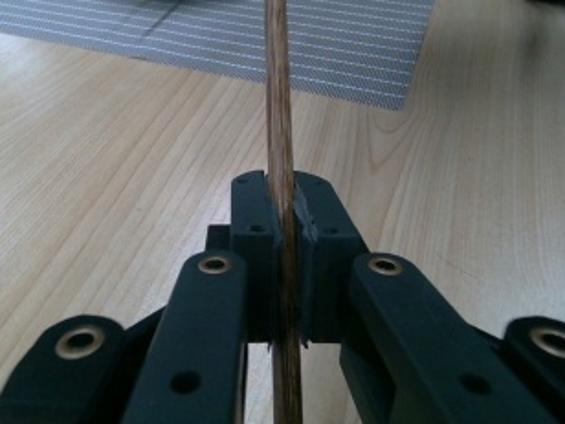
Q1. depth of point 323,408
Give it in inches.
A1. Roughly 5.7 inches

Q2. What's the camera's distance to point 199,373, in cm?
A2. Roughly 5.2 centimetres

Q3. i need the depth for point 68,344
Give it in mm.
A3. Roughly 59 millimetres

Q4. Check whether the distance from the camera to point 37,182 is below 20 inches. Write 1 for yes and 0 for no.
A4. 1

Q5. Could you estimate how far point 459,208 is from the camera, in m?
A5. Roughly 0.195 metres

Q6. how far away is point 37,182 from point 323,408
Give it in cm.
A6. Roughly 18.3 centimetres

